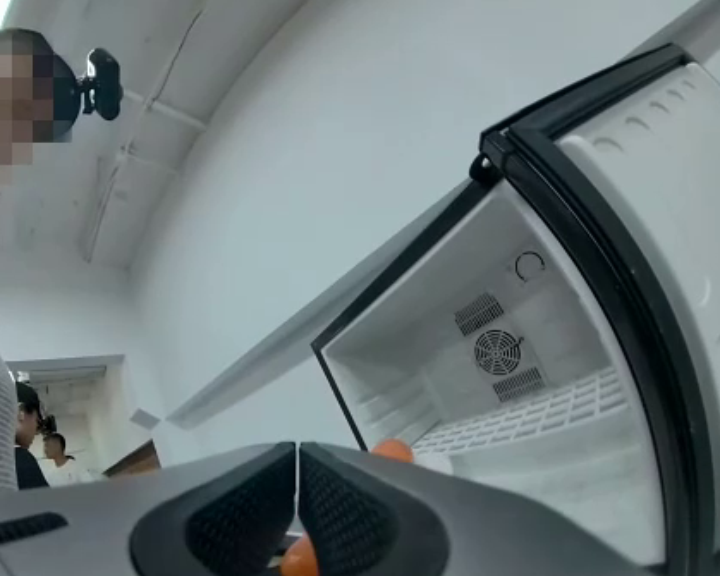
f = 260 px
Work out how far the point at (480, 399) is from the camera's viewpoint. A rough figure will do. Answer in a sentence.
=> Relative to the camera, the point at (480, 399) sits at a depth of 47 cm.
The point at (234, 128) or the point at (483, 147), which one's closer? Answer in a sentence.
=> The point at (483, 147) and the point at (234, 128) differ in depth, and the closer of them is the point at (483, 147).
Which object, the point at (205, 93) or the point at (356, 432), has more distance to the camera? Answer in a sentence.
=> Comparing how far the point at (205, 93) and the point at (356, 432) are from the camera, the farther is the point at (205, 93).
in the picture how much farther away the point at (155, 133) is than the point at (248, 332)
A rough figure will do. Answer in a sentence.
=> The extra depth of the point at (155, 133) over the point at (248, 332) is 22 cm.
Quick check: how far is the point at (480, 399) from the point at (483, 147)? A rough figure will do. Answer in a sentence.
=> A straight line from the point at (480, 399) to the point at (483, 147) would be 43 cm long.
